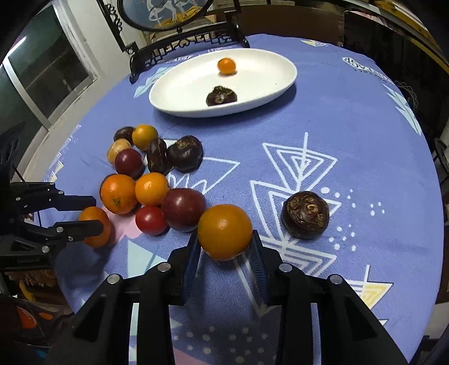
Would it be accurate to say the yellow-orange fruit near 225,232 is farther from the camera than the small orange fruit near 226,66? No.
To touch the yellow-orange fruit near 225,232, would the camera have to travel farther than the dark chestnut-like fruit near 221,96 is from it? No.
